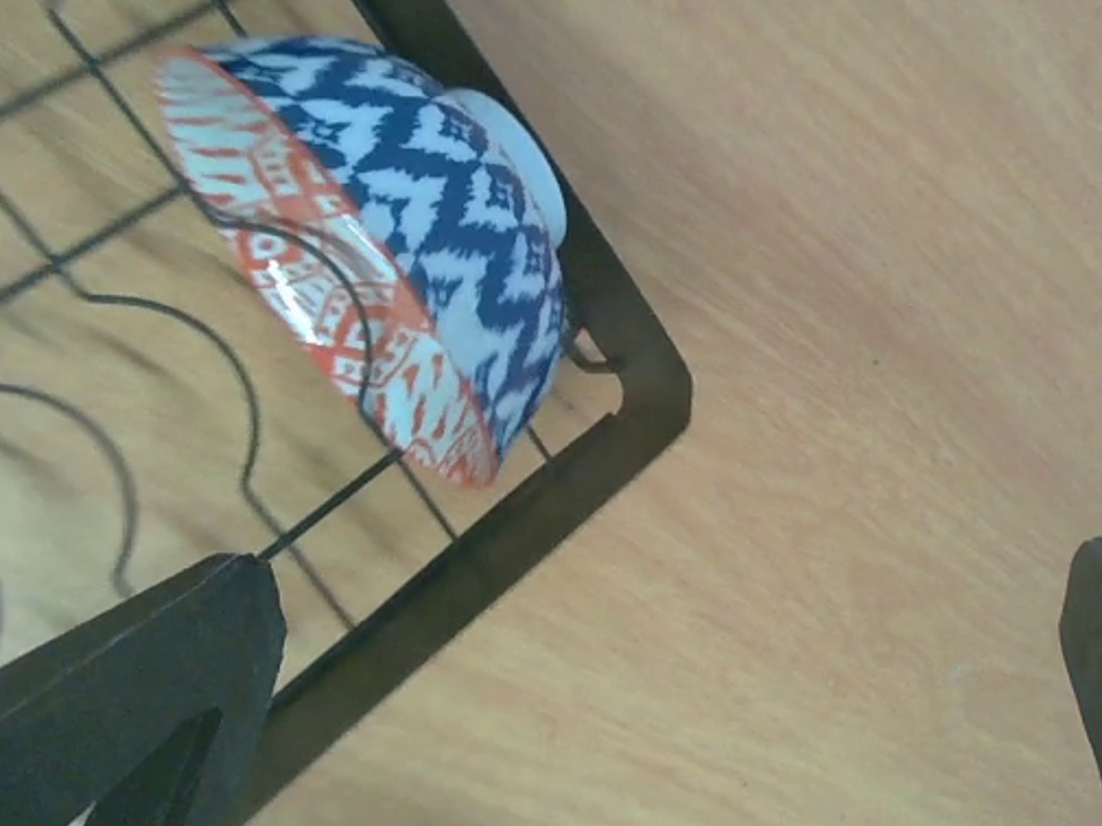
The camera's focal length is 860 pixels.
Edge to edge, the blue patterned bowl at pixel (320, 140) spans 9.2 centimetres.
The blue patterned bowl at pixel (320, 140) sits 14.9 centimetres from the camera.
